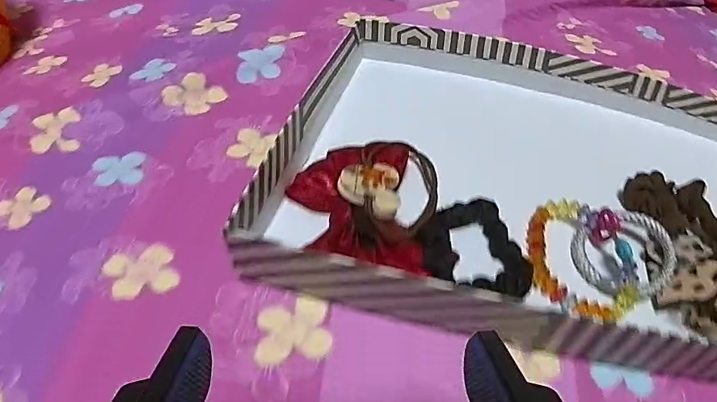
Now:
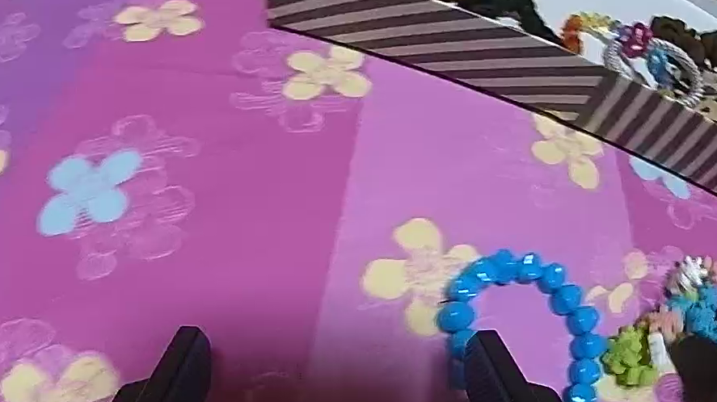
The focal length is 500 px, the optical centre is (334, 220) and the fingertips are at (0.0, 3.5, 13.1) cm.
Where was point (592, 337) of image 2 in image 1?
out of view
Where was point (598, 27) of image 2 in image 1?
[567, 213]
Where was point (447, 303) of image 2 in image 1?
out of view
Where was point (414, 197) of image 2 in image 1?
out of view
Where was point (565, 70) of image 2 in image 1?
[513, 314]
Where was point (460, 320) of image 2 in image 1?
out of view
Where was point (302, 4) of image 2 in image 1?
[266, 266]
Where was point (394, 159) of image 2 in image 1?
out of view
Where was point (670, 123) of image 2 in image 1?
[626, 340]
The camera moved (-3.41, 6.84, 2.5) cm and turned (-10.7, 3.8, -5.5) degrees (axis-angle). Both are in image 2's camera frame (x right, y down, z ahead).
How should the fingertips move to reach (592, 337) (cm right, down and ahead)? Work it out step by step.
Same point in image 1: out of view, so can't triangulate
Estimated depth ~ 14.3 cm
Right of the camera ~ 8.3 cm
Down from the camera ~ 3.8 cm
Offset = (right, down, depth) - fingertips = (8.3, 3.8, 14.3) - (0.0, 3.5, 13.1) = (8.3, 0.3, 1.2) cm
If I closed now, would that point be between the fingertips? no
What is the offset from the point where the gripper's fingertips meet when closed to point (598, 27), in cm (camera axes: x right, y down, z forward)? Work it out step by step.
Same point in image 1: (567, 213)
Lens distortion: too large to triangulate
Estimated depth ~ 23.9 cm
Right of the camera ~ 14.9 cm
Down from the camera ~ -10.9 cm
Offset = (right, down, depth) - fingertips = (14.9, -10.9, 23.9) - (0.0, 3.5, 13.1) = (14.9, -14.4, 10.8) cm
If I closed now, would that point be between the fingertips? no
